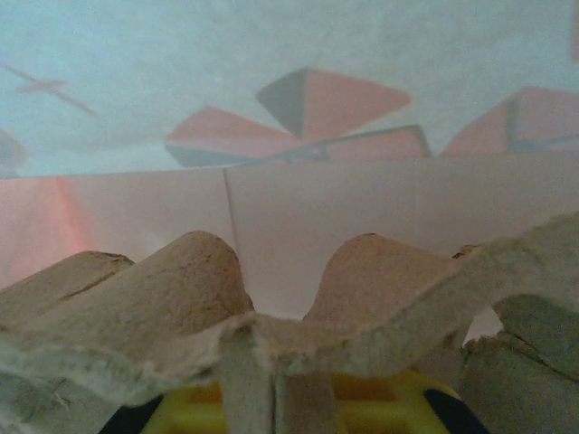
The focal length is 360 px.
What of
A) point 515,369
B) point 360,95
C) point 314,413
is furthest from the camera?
point 360,95

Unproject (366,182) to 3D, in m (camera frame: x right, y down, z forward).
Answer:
(0.027, -0.012, 0.120)

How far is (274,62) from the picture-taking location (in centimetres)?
10.7

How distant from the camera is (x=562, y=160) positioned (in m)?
0.106

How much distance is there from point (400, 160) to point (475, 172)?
0.024m

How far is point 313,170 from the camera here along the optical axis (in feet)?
0.398

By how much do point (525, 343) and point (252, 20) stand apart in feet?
0.367

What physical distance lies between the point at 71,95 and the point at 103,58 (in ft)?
0.065

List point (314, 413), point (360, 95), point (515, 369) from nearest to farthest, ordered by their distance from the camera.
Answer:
point (314, 413)
point (515, 369)
point (360, 95)

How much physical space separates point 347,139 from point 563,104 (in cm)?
6.0

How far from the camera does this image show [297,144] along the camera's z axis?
0.118m

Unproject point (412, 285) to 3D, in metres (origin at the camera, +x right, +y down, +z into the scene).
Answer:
(0.023, 0.012, 0.064)

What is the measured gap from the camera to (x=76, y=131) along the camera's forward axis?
0.421 ft

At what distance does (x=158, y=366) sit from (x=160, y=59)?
96 millimetres

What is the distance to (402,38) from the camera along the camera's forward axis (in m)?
0.098

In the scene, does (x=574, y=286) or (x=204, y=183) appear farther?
(x=204, y=183)

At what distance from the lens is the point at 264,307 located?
15.4 centimetres

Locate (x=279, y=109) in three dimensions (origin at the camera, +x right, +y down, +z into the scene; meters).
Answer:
(-0.002, -0.035, 0.114)

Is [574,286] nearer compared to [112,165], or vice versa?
[574,286]

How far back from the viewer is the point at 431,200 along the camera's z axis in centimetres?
11.9

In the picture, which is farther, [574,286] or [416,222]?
[416,222]

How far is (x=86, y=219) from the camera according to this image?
142 millimetres
